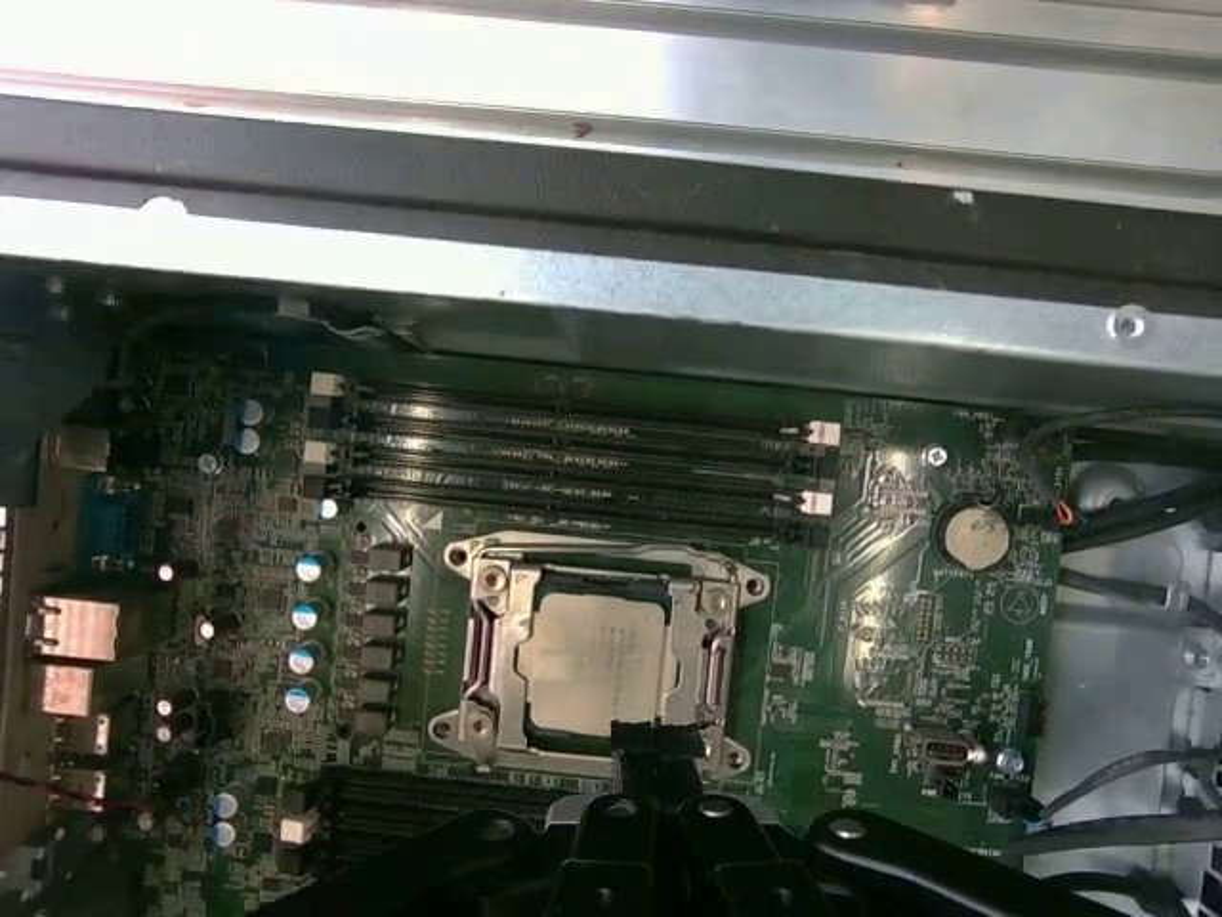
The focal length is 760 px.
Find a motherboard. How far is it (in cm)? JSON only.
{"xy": [384, 583], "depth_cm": 23.8}
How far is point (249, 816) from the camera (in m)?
0.246
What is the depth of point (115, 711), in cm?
23.3
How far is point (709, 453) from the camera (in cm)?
24.0
